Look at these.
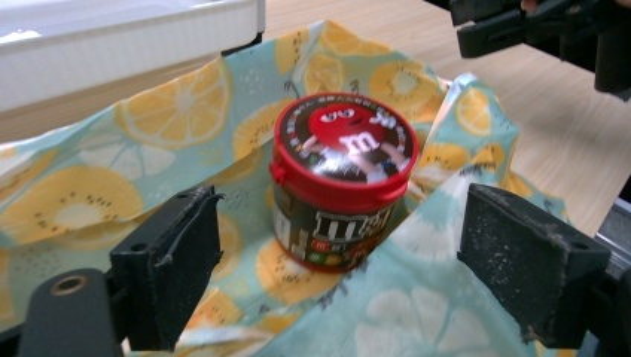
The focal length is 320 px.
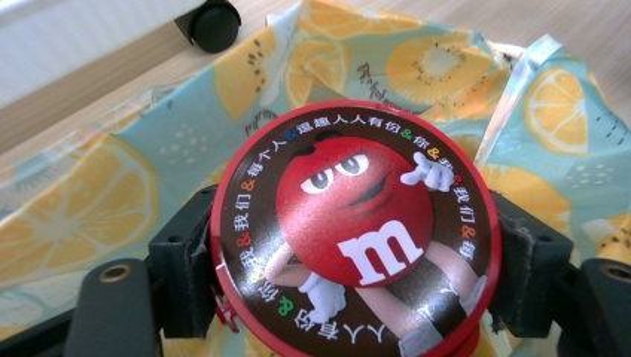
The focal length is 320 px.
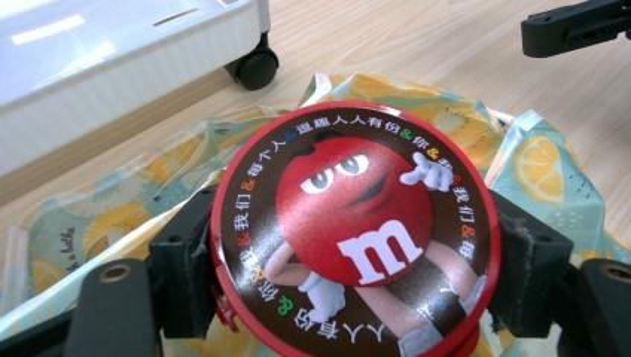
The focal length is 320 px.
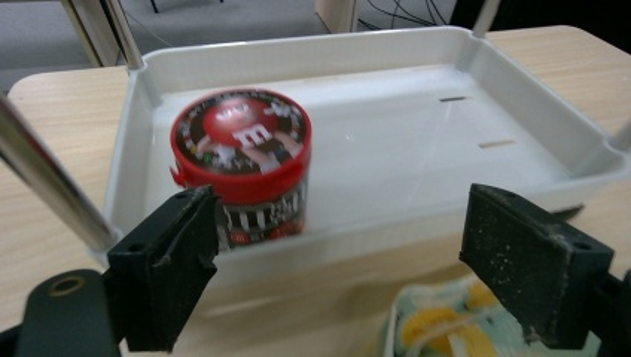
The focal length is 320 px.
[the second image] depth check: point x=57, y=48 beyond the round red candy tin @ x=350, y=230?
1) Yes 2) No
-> 1
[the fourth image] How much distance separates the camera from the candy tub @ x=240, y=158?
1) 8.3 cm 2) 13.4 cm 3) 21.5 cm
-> 2
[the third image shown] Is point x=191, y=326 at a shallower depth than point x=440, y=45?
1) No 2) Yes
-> 2
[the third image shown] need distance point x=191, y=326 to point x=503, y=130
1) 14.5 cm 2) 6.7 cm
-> 1
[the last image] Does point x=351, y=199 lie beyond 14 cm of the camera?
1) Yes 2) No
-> 1
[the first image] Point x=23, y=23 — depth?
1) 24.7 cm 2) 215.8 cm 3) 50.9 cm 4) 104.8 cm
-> 1
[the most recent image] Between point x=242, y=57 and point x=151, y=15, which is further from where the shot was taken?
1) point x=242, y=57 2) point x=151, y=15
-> 2
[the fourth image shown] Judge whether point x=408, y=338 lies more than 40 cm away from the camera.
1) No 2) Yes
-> 1
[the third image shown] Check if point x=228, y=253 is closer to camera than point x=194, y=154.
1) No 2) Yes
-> 2
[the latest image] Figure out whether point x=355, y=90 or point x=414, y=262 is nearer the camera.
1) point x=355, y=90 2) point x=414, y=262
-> 2
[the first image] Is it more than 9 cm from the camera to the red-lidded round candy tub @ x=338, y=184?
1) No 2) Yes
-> 2
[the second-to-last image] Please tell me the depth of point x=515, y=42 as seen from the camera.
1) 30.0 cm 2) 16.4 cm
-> 1
